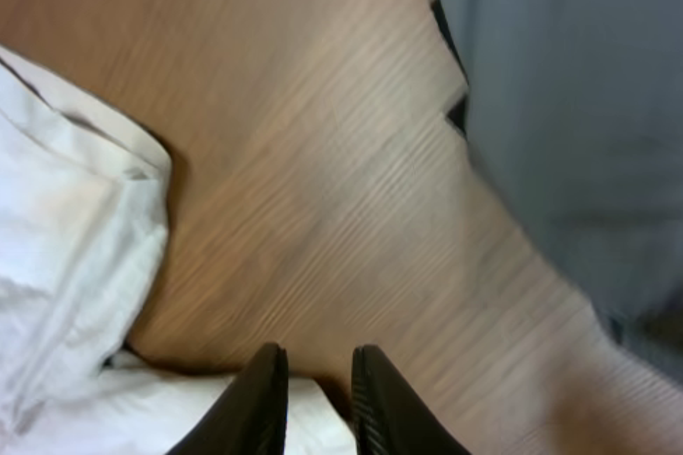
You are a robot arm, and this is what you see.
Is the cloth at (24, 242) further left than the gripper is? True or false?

True.

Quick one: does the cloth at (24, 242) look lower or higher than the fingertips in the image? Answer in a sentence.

In the image, the cloth at (24, 242) appears higher than the fingertips.

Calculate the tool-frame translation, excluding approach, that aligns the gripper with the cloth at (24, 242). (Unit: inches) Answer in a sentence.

The alignment correction needed for the cloth at (24, 242) in the gripper's own frame is 10.4in to the left and 5.1in down.

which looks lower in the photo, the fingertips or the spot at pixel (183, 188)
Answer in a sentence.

In the photo, the fingertips appear lower than the spot at pixel (183, 188).

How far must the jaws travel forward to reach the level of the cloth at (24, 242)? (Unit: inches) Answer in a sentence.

Counting only the direction the gripper points, the cloth at (24, 242) is ahead of the jaw tips by 10.9in.

